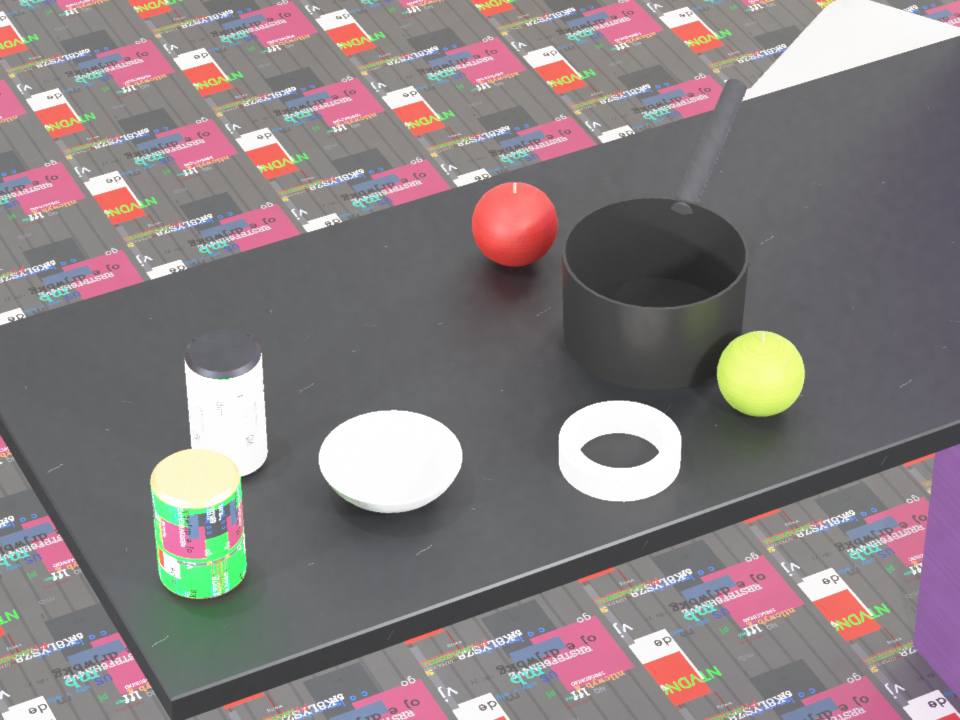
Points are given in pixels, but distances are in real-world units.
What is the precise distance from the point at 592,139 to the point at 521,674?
1.144m

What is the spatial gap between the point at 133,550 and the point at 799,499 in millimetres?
586

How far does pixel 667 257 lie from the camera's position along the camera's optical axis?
2961mm

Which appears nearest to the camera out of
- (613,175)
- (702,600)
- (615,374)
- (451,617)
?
(451,617)

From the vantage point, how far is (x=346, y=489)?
2.737 meters

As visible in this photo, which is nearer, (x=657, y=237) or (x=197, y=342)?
(x=197, y=342)

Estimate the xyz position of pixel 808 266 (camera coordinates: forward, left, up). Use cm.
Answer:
(299.6, -31.3, 8.9)

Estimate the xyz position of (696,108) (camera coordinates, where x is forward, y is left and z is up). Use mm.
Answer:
(4815, -331, 385)

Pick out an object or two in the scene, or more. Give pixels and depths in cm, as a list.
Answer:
- can (227, 397): 269.8 cm

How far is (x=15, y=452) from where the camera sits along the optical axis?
2.815 metres

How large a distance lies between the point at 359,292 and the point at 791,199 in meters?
0.443

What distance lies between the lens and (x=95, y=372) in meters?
2.877

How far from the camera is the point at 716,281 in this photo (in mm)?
2944

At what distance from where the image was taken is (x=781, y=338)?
2.805 meters

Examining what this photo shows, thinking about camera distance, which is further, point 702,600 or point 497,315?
point 702,600

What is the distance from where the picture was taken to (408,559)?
268.1cm

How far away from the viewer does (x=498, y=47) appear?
4947mm

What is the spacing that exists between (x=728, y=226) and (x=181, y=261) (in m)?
1.756
